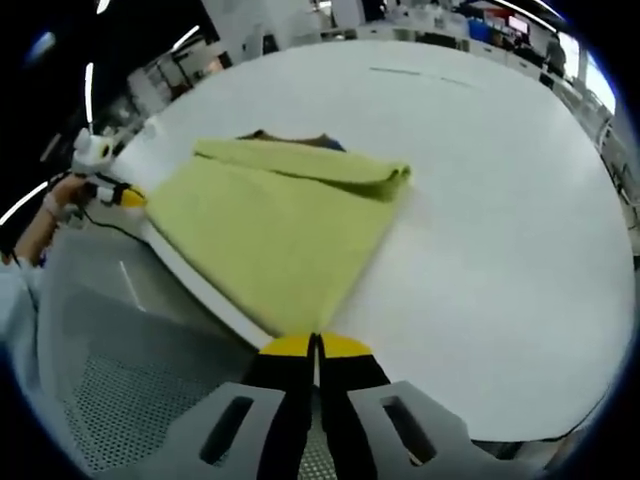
Looking through the camera, the point at (x=455, y=167) is about 179 millimetres away.
The distance separating the point at (x=395, y=88) and the point at (x=205, y=211) is roughly 377 millimetres.
Between the point at (x=170, y=111) and the point at (x=205, y=211), the lens is nearest to the point at (x=205, y=211).
From the viewpoint of this photo, the point at (x=239, y=163) is 261 millimetres away.
The point at (x=395, y=88) sits deeper in the scene than the point at (x=291, y=277), by 140 millimetres.
In the real scene, the point at (x=291, y=277) and the point at (x=231, y=238) are separated by 79 millimetres, point to point.
